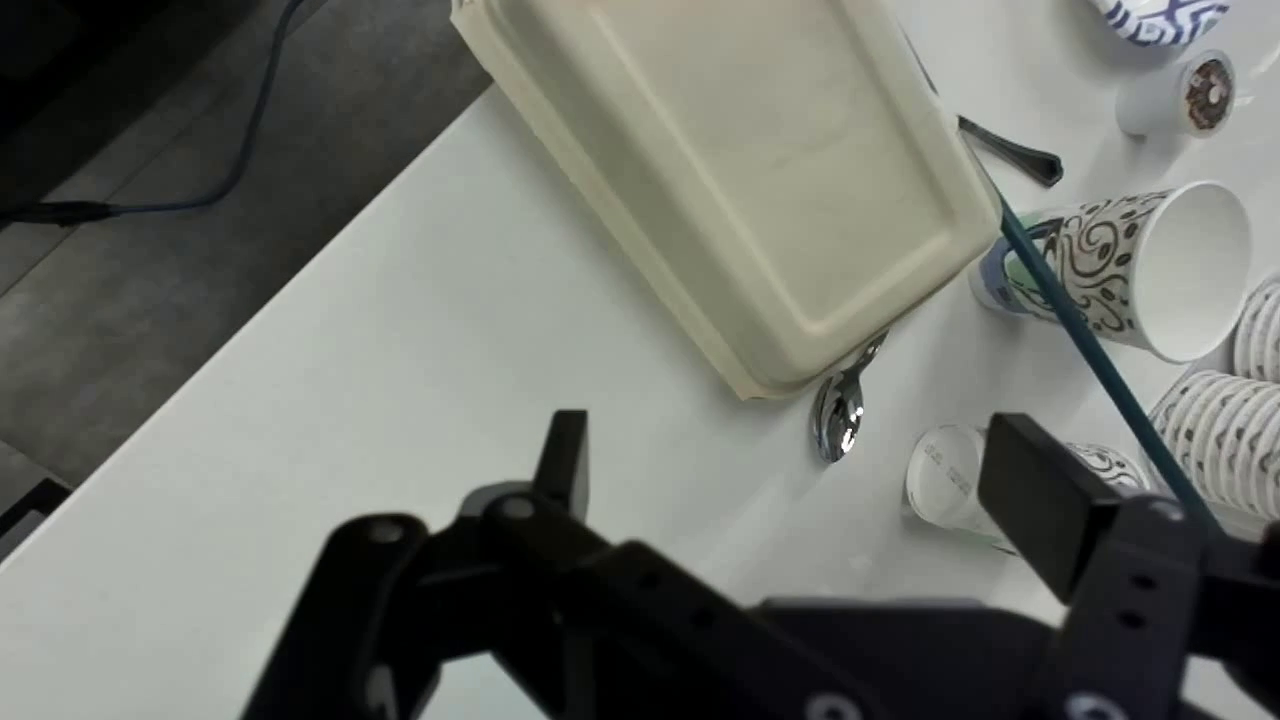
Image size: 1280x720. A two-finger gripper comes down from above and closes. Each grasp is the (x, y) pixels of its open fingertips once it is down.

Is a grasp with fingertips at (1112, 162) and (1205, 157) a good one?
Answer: No

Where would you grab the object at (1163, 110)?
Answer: [[1161, 158], [1163, 43]]

